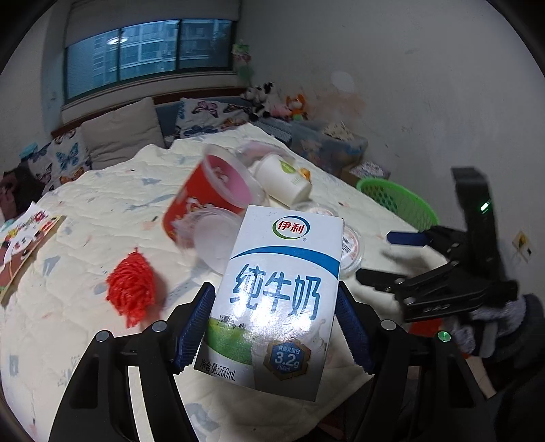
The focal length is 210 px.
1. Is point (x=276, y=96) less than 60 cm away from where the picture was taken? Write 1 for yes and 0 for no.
0
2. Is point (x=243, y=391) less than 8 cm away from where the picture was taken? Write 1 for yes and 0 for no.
0
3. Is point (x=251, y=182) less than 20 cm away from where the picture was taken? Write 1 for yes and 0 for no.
0
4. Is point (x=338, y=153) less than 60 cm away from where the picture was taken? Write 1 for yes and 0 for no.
0
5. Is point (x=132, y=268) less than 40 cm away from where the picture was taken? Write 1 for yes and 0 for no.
1
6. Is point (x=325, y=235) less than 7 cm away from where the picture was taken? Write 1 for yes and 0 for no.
0
